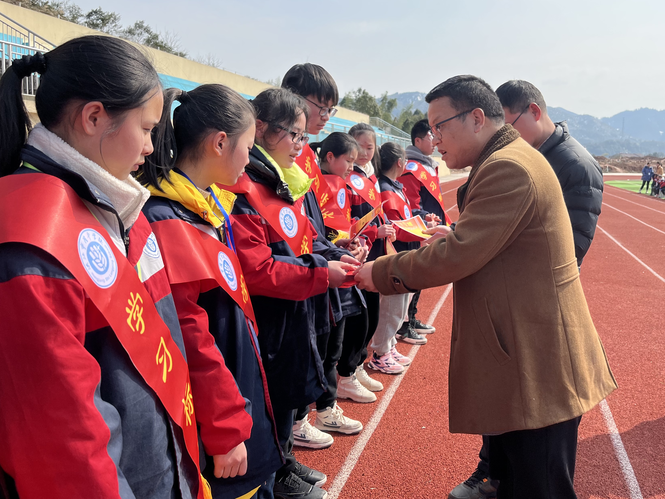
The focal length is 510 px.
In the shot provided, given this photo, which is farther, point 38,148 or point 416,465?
point 416,465

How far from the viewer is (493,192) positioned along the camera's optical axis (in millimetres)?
2058

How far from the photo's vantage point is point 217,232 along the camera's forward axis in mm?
1917

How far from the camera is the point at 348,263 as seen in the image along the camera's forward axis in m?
2.69

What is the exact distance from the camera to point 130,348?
1207 mm

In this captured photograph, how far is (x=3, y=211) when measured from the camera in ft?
3.28

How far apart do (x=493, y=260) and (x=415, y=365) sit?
10.0 feet

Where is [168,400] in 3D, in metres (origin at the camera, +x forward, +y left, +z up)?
(1.32, 0.43, -0.39)

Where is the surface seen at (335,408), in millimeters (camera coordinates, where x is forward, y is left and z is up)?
(3628, -24, -1134)

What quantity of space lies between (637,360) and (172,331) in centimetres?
537

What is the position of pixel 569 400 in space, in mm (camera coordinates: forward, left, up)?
(2028, -933, -596)

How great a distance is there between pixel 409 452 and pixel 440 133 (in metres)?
2.16

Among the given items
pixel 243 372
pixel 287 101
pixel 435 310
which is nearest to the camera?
pixel 243 372

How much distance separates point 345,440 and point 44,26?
17.8 m

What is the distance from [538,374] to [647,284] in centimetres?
800

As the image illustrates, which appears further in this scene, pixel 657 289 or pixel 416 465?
pixel 657 289

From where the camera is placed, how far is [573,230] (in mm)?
3302

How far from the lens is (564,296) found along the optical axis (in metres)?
2.06

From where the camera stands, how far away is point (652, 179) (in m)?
31.0

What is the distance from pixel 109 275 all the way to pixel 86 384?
264 mm

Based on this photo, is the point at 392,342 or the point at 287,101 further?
the point at 392,342

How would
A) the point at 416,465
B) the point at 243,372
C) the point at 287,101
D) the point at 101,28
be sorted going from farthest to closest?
1. the point at 101,28
2. the point at 416,465
3. the point at 287,101
4. the point at 243,372

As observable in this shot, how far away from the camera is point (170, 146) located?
189 centimetres
